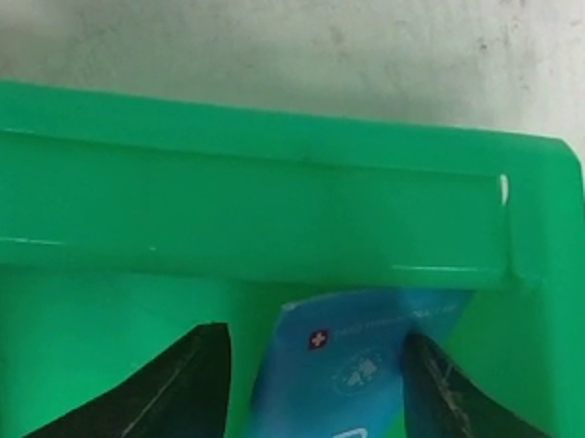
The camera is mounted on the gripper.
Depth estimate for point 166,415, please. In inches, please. About 4 inches from the camera.
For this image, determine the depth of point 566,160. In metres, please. The camera is 0.12 metres from point 566,160.
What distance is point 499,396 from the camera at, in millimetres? Roughly 123 millimetres from the viewpoint.
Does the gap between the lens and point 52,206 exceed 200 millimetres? Nope.
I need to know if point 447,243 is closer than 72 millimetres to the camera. Nope.
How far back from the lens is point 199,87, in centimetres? I'd say 15 centimetres.
